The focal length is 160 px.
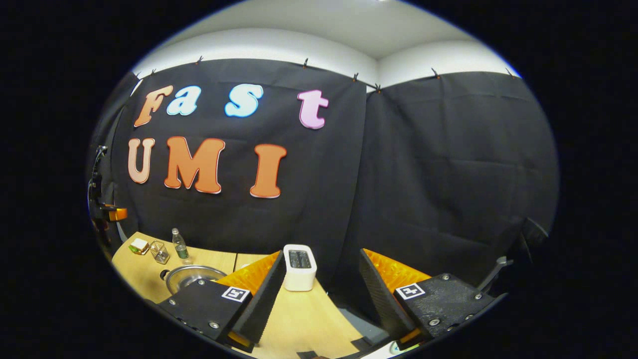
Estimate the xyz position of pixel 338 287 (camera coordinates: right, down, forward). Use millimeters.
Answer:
(151, 971, 1046)

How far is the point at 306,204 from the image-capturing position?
2.661 feet

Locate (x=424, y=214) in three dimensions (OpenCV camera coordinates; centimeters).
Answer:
(51.1, 17.3, 65.0)

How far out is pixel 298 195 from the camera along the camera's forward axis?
0.791 meters

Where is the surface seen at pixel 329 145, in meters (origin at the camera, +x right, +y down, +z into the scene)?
(0.052, -0.237, 0.855)

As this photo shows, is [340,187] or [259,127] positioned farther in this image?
[340,187]

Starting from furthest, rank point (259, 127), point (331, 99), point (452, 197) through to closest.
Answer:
point (331, 99) → point (259, 127) → point (452, 197)

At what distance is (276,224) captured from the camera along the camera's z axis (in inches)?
29.77

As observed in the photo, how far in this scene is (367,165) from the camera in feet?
3.181

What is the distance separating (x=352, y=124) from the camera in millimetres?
919

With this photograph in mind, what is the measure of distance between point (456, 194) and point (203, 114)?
1254mm

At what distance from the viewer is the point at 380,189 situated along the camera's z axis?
910 mm

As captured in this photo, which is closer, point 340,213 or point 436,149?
point 436,149

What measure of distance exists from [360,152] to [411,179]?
36.9 cm

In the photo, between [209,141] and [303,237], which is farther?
[303,237]

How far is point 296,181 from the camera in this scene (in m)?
0.783

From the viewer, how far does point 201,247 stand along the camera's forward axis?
626 mm

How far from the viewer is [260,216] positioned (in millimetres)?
722

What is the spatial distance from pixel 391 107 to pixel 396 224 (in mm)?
858

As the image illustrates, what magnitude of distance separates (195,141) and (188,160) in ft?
0.354

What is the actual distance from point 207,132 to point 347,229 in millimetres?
991

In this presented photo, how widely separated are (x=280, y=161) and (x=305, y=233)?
1.470 ft

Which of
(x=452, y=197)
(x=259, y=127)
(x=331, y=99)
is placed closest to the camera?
(x=452, y=197)
